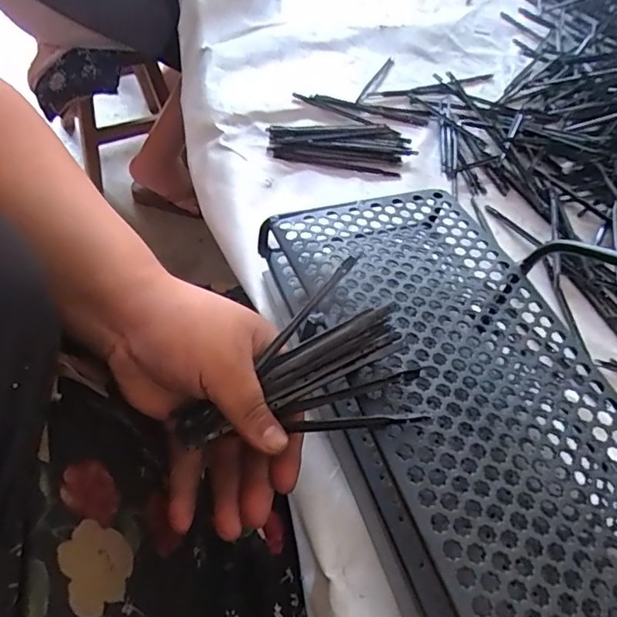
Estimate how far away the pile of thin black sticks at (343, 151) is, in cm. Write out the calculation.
Edges: (267, 131), (417, 154)
Real span ≈ 16.3 cm
Apparent span = sqrt((417 - 267)^2 + (154 - 131)^2) = 152 px
Focal length ≈ 510 px
Depth = focal length * real span / apparent span = 510 * 16.3 / 152 = 54.7 cm
